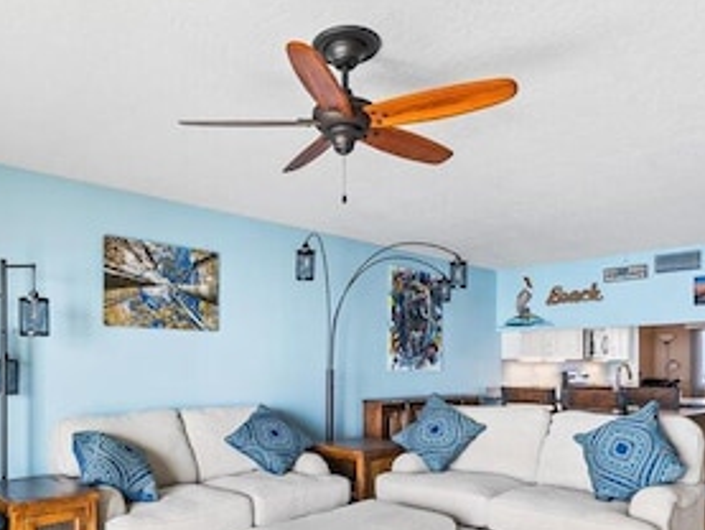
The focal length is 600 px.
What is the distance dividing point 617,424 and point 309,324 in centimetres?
243

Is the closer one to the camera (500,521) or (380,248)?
(500,521)

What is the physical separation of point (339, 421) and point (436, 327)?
1.64 meters

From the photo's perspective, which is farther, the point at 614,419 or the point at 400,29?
the point at 614,419

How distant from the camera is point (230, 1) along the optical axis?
199cm

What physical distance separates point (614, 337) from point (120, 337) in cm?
507

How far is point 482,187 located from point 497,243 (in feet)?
5.90

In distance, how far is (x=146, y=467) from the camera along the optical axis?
2923 millimetres

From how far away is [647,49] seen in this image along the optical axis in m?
2.42

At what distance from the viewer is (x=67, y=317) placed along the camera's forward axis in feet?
11.2

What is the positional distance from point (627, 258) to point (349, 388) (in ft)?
9.92

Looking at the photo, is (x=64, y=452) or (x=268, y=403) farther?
(x=268, y=403)

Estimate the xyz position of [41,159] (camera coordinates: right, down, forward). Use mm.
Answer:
(-1703, -537, 3251)

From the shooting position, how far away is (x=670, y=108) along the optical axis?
2.92m

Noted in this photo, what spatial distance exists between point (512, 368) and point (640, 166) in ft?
12.8

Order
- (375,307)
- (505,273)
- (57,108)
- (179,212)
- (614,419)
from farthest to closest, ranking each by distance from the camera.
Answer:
(505,273) → (375,307) → (179,212) → (614,419) → (57,108)

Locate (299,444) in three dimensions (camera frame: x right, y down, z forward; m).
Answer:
(-0.38, 1.23, 3.87)

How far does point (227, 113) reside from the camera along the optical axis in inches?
109

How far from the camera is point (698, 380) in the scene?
6.52 meters

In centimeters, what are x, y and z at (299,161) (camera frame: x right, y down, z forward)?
(-24, -39, 258)

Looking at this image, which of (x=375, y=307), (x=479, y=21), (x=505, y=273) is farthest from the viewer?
(x=505, y=273)

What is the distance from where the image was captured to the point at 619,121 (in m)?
3.04

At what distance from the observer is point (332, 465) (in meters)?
4.19
